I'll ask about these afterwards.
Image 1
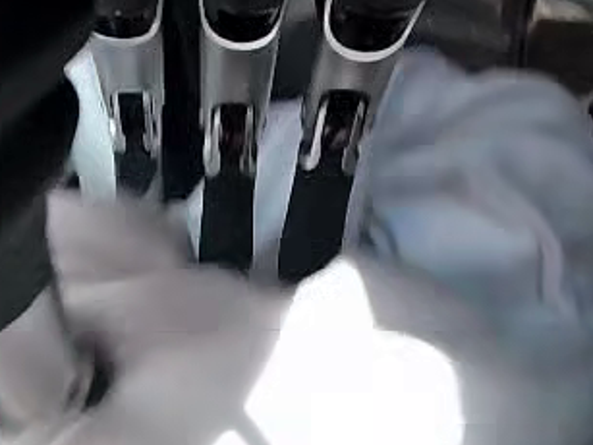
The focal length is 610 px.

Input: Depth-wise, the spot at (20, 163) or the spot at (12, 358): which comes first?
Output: spot at (20, 163)
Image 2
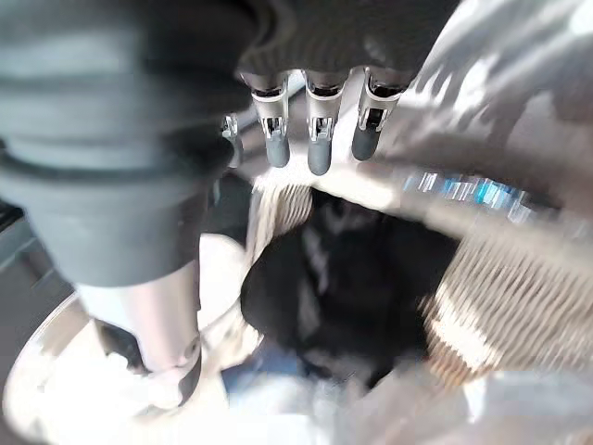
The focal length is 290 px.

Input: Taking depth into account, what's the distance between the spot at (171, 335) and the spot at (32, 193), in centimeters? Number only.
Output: 5.5
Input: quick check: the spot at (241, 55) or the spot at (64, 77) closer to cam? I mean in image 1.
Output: spot at (64, 77)
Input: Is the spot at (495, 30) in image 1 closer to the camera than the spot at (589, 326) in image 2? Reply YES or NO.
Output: NO
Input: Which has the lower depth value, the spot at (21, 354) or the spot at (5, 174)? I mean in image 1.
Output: spot at (5, 174)
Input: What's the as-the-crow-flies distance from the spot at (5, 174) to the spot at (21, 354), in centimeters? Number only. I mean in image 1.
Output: 4.8
